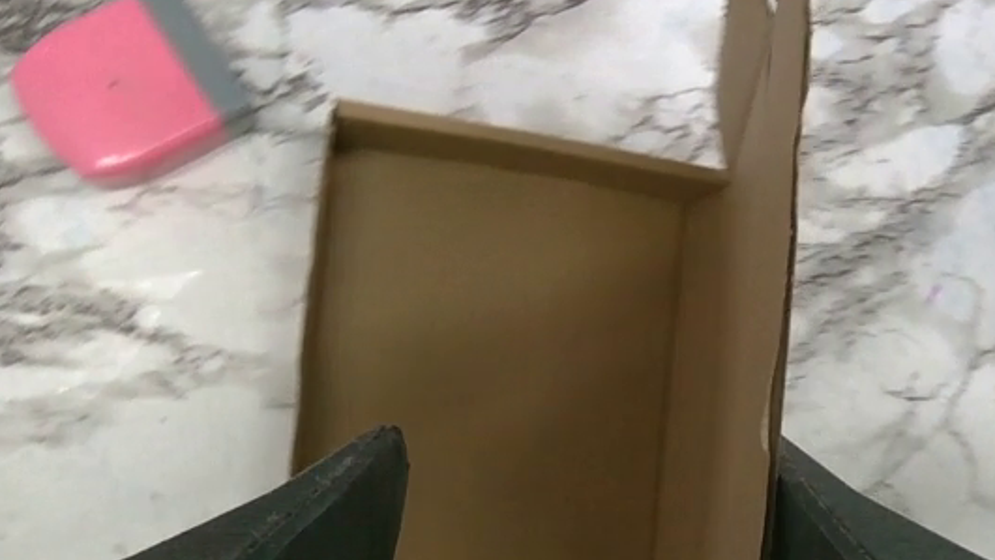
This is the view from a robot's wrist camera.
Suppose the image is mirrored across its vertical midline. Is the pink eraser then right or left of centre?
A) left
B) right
B
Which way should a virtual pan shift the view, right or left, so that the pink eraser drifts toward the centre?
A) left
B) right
A
